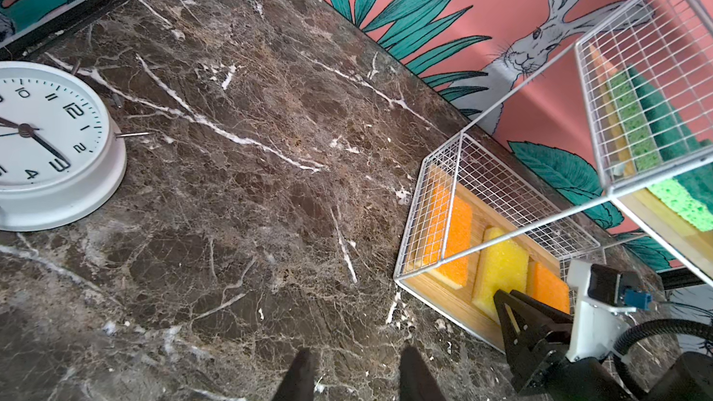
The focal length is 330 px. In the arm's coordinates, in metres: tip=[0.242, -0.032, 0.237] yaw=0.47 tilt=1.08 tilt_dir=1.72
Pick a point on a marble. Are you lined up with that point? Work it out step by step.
Marble: at (101, 342)
Going straight down, the gripper lands at: (208, 378)
Offset right in the image ≈ -0.080 m
Offset up in the image ≈ 0.022 m
Image right, in the arm's axes = (cos(yaw), sin(yaw)) = (cos(0.47), sin(0.47)) = (0.892, 0.453)
Image up, in the arm's axes = (-sin(yaw), cos(yaw)) = (-0.453, 0.892)
Move = offset right · image right + offset up · image up = -0.080 · (0.892, 0.453) + 0.022 · (-0.453, 0.892) = (-0.081, -0.017) m
Target = tip + move = (0.242, -0.032) + (-0.081, -0.017) = (0.161, -0.049) m
Length of the move = √((-0.081)² + (-0.017)²) = 0.083 m
Lined up (within 0.02 m)? 0.083 ≥ 0.02, so no
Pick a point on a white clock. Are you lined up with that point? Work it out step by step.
White clock: at (14, 131)
Going straight down, the gripper lands at: (208, 378)
Offset right in the image ≈ -0.168 m
Offset up in the image ≈ 0.142 m
Image right, in the arm's axes = (cos(yaw), sin(yaw)) = (cos(0.47), sin(0.47)) = (0.892, 0.453)
Image up, in the arm's axes = (-sin(yaw), cos(yaw)) = (-0.453, 0.892)
Move = offset right · image right + offset up · image up = -0.168 · (0.892, 0.453) + 0.142 · (-0.453, 0.892) = (-0.214, 0.051) m
Target = tip + move = (0.242, -0.032) + (-0.214, 0.051) = (0.028, 0.019) m
Length of the move = √((-0.214)² + 0.051²) = 0.220 m
Lined up (within 0.02 m)? 0.220 ≥ 0.02, so no
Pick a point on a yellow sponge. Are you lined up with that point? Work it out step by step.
Yellow sponge: at (503, 259)
Going straight down, the gripper lands at: (208, 378)
Offset right in the image ≈ 0.358 m
Offset up in the image ≈ 0.133 m
Image right, in the arm's axes = (cos(yaw), sin(yaw)) = (cos(0.47), sin(0.47)) = (0.892, 0.453)
Image up, in the arm's axes = (-sin(yaw), cos(yaw)) = (-0.453, 0.892)
Move = offset right · image right + offset up · image up = 0.358 · (0.892, 0.453) + 0.133 · (-0.453, 0.892) = (0.259, 0.281) m
Target = tip + move = (0.242, -0.032) + (0.259, 0.281) = (0.501, 0.249) m
Length of the move = √(0.259² + 0.281²) = 0.382 m
Lined up (within 0.02 m)? 0.382 ≥ 0.02, so no
